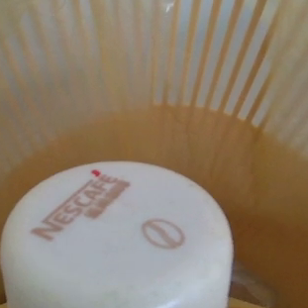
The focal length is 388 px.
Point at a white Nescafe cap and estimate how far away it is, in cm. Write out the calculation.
Position in the image: (116, 257)
Opposite edges: (4, 286), (229, 286)
Span in pixels = 229 − 4 = 225 px
Actual span ≈ 3.5 cm
Depth = focal length × actual span / span in pixels = 388 × 3.5 / 225 = 6.0 cm
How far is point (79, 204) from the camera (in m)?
0.067
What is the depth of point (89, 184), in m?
0.072
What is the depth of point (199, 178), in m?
0.198
